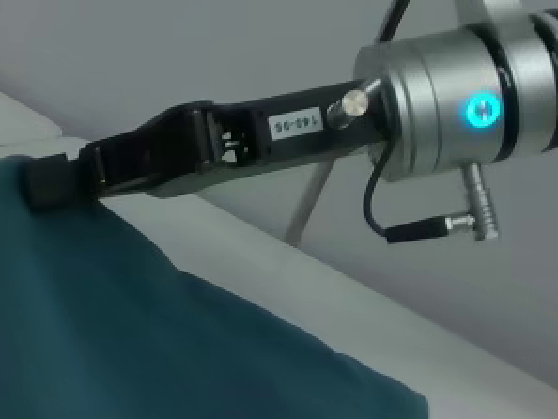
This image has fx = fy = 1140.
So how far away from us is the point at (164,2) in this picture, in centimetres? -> 85.8 cm.
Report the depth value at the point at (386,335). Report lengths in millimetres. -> 746 mm.
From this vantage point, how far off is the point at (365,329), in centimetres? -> 74.1 cm.
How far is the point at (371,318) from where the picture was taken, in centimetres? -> 76.5 cm.
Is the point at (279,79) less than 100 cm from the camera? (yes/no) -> Yes.
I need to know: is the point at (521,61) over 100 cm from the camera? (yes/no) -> No.
